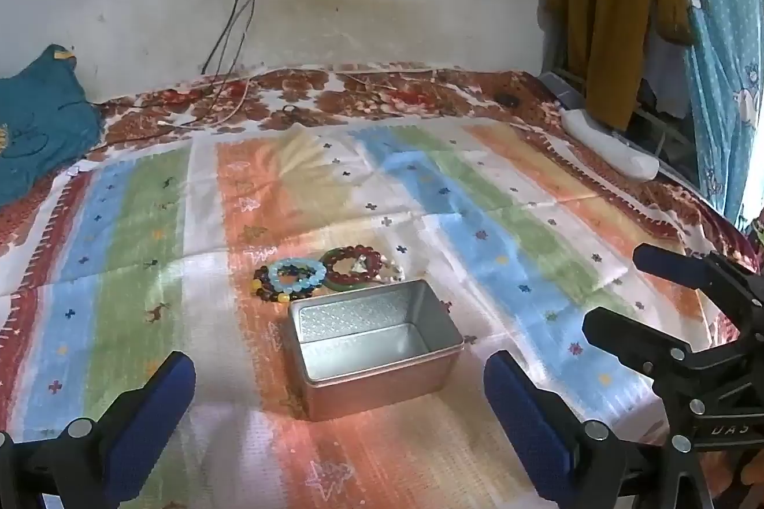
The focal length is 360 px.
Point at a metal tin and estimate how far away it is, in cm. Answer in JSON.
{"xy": [367, 349], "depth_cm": 36.0}
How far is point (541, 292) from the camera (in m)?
0.435
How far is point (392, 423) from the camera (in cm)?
29.5
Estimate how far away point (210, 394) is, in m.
0.298
